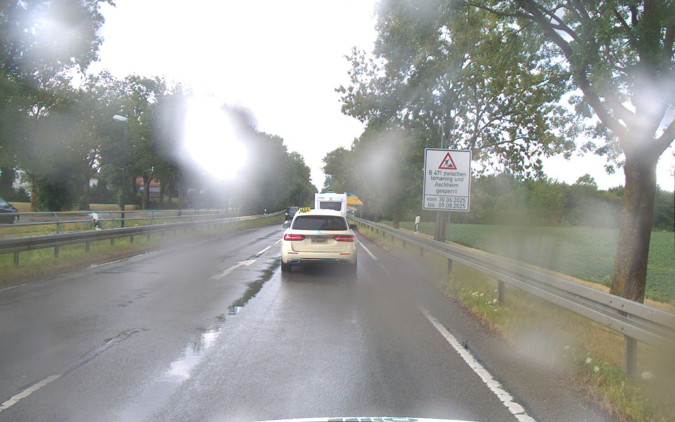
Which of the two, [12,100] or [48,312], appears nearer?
[48,312]

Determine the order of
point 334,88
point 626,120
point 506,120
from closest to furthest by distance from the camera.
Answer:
point 626,120
point 506,120
point 334,88

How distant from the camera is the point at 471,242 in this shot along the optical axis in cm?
4824

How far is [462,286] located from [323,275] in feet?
11.4

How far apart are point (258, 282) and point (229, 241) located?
1406 centimetres

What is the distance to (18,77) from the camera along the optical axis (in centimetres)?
4090

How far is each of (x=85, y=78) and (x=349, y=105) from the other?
106ft

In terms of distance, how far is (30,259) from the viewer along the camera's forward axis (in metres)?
15.3

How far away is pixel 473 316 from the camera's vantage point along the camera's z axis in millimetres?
8235

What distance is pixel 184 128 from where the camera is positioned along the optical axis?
54638mm

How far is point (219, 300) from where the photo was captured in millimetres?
9531

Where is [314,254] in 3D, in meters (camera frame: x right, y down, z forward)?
(-0.63, 0.99, 12.64)

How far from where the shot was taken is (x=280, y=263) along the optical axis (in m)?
12.8

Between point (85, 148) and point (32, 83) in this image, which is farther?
point (85, 148)

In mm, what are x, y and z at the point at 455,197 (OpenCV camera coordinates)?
(4775, -414, 24123)

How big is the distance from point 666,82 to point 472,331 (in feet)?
12.5

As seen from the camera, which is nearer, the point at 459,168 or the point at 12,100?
the point at 459,168

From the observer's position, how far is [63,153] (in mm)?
49472

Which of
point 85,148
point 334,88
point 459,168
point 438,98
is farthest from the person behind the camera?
point 85,148

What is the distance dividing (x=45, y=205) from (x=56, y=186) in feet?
6.46

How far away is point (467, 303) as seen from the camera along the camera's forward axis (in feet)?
30.0

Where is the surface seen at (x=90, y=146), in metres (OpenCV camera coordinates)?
(-26.14, -5.98, 58.67)

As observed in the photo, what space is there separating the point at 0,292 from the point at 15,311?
2237 mm
